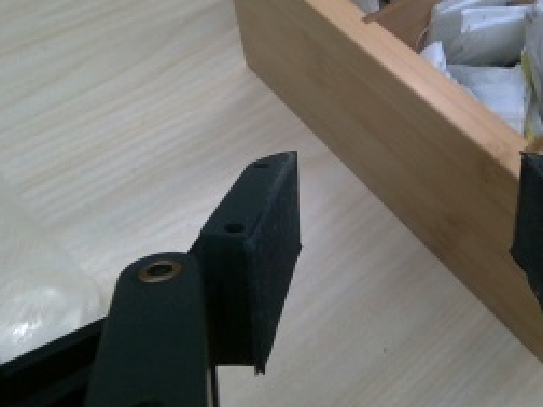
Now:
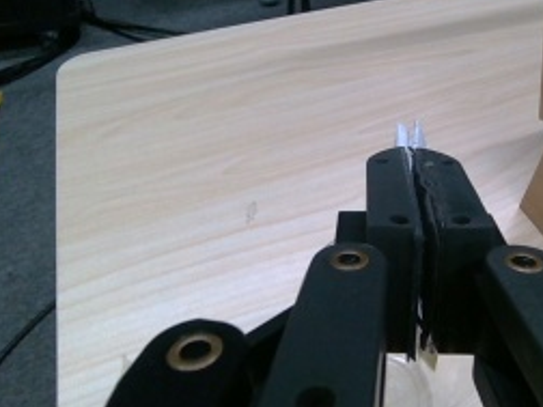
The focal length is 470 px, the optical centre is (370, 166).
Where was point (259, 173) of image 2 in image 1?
out of view
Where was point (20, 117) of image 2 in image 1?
out of view
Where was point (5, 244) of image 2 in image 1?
out of view
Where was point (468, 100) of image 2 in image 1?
out of view
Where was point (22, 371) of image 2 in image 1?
out of view
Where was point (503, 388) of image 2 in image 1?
on the gripper
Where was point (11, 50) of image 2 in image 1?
out of view
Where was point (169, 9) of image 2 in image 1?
out of view
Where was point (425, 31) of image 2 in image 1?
out of view
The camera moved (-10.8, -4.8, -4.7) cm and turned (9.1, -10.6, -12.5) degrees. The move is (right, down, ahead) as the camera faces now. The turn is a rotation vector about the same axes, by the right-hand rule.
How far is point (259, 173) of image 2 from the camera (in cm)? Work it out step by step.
Same point in image 1: out of view, so can't triangulate
Depth by eye ~ 31.9 cm
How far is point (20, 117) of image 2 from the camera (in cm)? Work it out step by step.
Same point in image 1: out of view, so can't triangulate
Depth by eye ~ 125.9 cm
